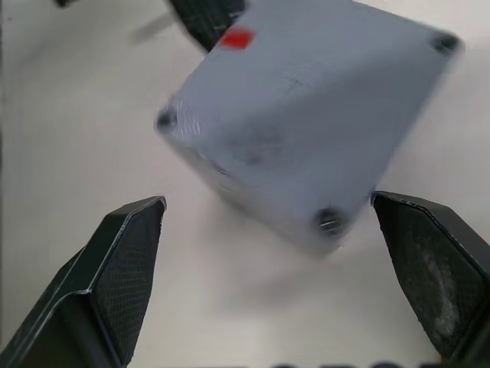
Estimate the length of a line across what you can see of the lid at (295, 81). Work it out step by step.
Actual span ≈ 7.5 cm
Endpoints: (223, 37), (398, 143)
Span in pixels = √((398 − 223)² + (143 − 37)²) = 205 px
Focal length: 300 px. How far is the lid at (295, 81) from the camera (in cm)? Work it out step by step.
Depth = focal length × actual span / span in pixels = 300 × 7.5 / 205 = 11.0 cm
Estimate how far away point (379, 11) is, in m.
0.109
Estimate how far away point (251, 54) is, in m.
0.112
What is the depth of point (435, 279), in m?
0.069
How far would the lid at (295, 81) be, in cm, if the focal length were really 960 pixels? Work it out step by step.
Depth = focal length × actual span / span in pixels = 960 × 7.5 / 205 = 35.1 cm
